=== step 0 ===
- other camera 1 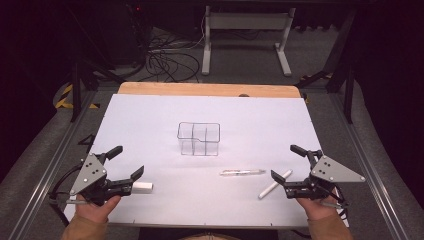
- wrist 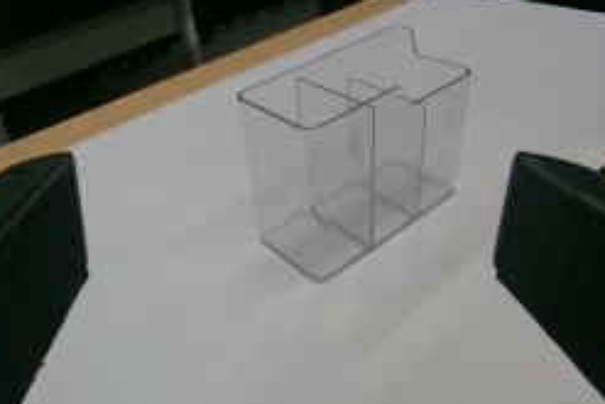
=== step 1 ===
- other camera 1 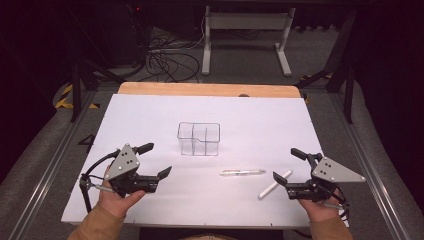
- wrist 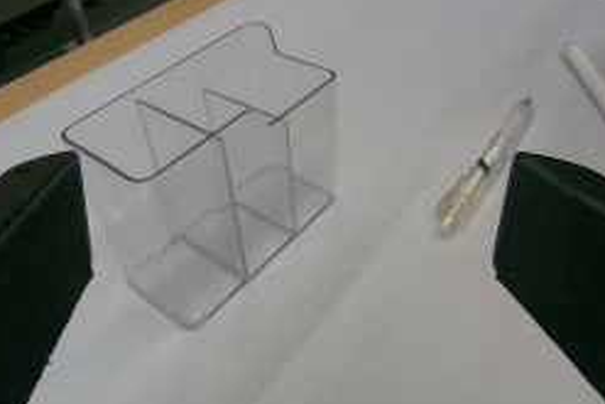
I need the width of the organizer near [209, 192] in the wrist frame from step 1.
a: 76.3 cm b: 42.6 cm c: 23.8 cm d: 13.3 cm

d

